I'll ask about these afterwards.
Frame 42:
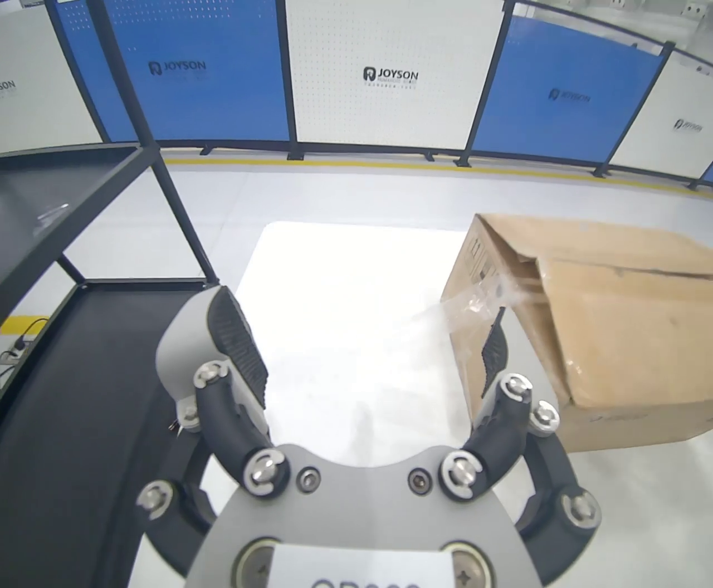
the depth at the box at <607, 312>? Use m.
Approx. 0.21 metres.
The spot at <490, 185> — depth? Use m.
Approx. 2.13 metres.
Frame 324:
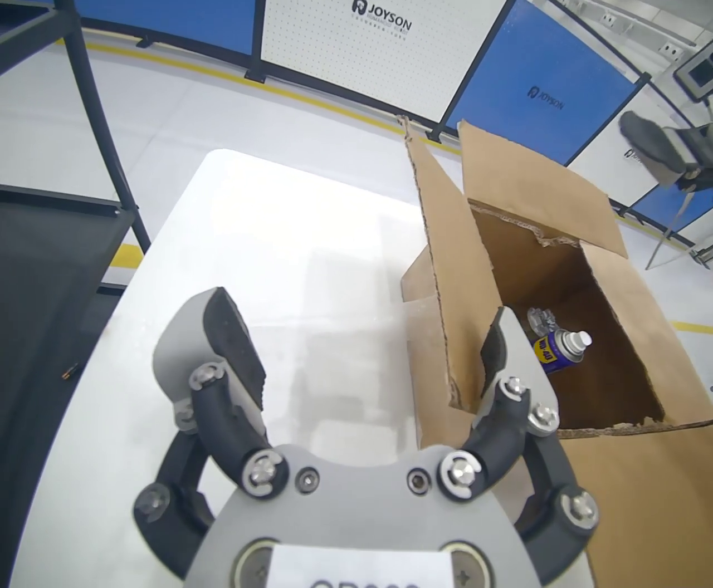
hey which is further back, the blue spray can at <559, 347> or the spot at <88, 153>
The spot at <88, 153>.
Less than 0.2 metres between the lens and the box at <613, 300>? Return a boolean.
False
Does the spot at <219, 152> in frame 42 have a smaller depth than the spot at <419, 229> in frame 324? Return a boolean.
False
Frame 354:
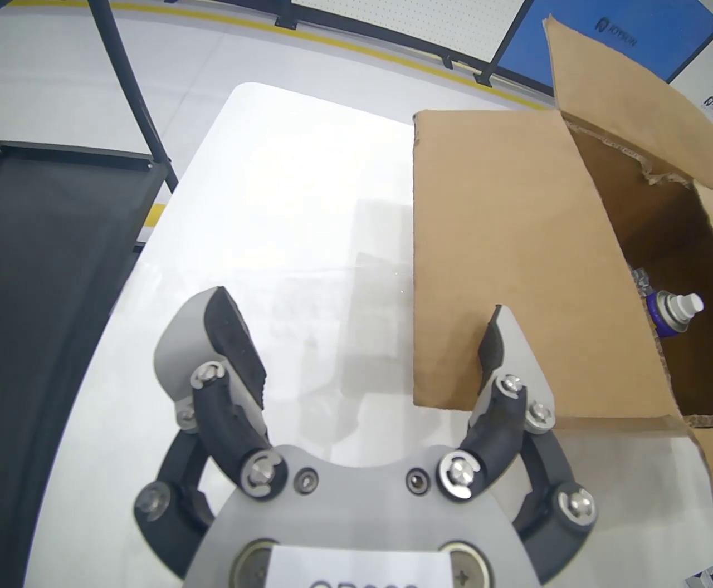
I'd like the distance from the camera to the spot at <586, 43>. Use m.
Approx. 0.23 metres.
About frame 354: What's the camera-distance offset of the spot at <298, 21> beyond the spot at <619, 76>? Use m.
Approx. 1.40 metres.
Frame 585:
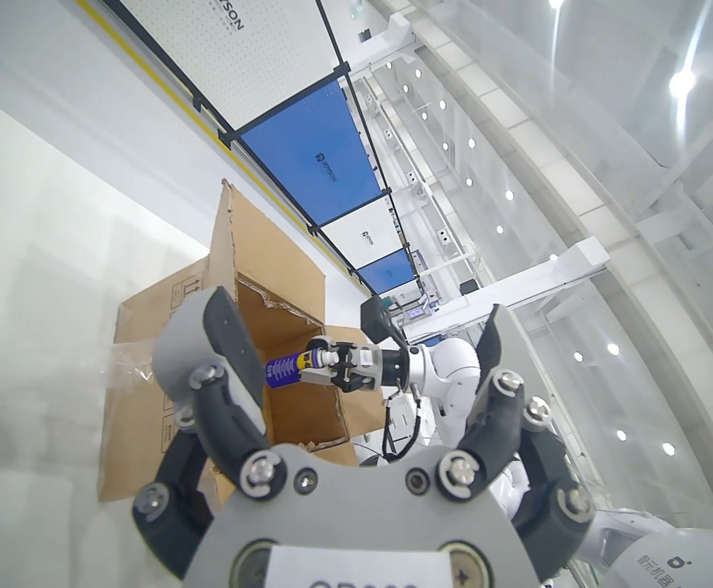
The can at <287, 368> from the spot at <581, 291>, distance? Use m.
Approx. 8.93 metres.
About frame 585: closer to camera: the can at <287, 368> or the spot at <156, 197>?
The can at <287, 368>.
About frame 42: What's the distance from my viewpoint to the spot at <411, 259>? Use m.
Approx. 0.51 metres.
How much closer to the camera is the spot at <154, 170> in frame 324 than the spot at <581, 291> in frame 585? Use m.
5.92 metres.
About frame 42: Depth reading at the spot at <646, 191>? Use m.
Approx. 2.44 metres.
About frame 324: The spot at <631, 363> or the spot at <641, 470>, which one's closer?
The spot at <641, 470>.
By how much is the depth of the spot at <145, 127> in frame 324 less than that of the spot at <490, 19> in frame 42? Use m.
0.43 metres.
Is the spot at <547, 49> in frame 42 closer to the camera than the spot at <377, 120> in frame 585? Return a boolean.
True
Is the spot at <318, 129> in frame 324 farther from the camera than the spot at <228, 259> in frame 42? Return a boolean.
True
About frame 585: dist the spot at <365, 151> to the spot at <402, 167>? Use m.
Approx. 6.68 metres.
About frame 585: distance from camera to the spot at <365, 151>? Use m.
Approx. 2.63 metres.
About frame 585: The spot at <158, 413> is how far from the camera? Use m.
Approx. 0.26 metres.
